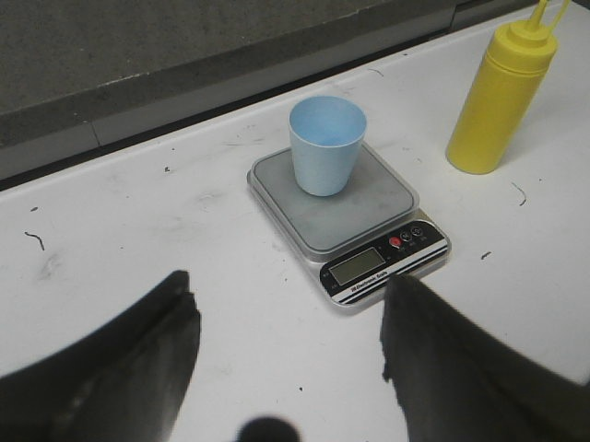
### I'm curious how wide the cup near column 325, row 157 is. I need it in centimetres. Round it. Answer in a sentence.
To fit around the cup near column 325, row 157, the fingers should spread 7 centimetres.

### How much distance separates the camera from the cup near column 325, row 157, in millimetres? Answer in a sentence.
Seen from the camera, the cup near column 325, row 157 lies at a depth of 414 millimetres.

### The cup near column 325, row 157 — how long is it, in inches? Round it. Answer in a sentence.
At full length, the cup near column 325, row 157 measures close to 4 inches.

